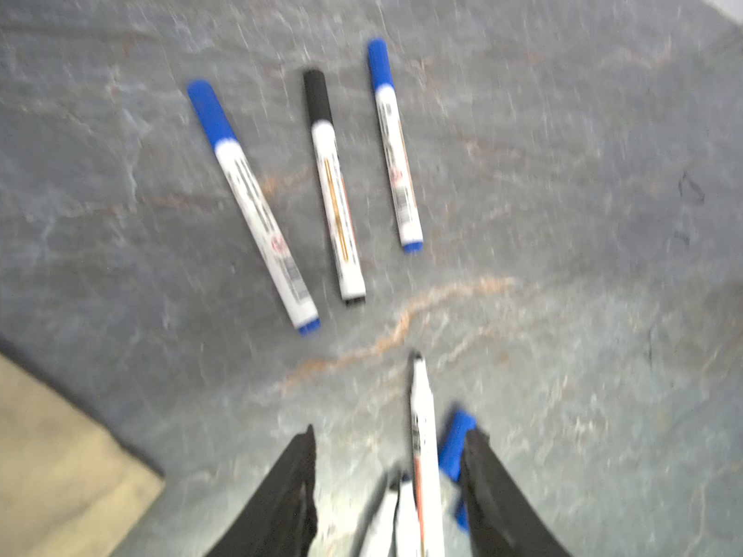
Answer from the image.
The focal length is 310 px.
Query: My fingers need to get to the blue pen cap at (199,89). Left or right, up or down, forward or back, by how much each, in inches?
Result: 3.7 to the left, 3.7 up and 5.1 forward
